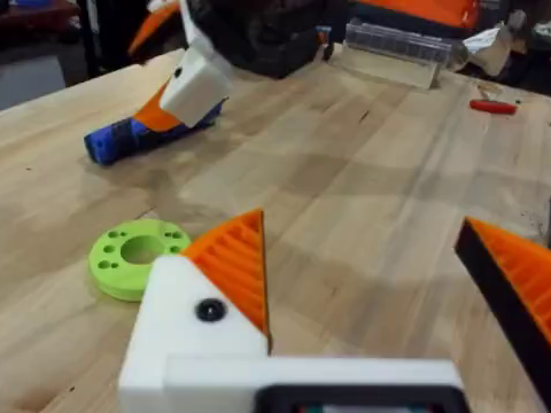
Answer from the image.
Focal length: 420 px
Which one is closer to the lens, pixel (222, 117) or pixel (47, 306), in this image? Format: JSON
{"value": "pixel (47, 306)"}
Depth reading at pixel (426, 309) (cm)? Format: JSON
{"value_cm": 37.5}
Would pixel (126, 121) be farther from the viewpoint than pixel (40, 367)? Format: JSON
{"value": true}
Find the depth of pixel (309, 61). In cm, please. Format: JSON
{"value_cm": 86.6}
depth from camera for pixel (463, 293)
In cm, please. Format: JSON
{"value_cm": 39.5}
